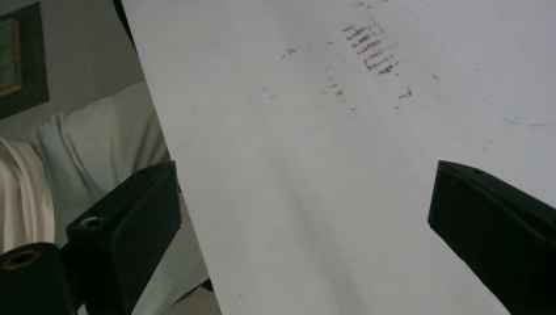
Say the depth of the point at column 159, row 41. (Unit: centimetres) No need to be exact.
35 cm
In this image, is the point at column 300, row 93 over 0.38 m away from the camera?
no
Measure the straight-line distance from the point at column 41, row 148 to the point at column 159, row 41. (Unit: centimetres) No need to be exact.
28 cm
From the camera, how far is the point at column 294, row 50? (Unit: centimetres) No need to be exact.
31 cm
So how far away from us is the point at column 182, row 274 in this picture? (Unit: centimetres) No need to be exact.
39 cm
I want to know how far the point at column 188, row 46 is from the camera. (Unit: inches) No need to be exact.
13 in
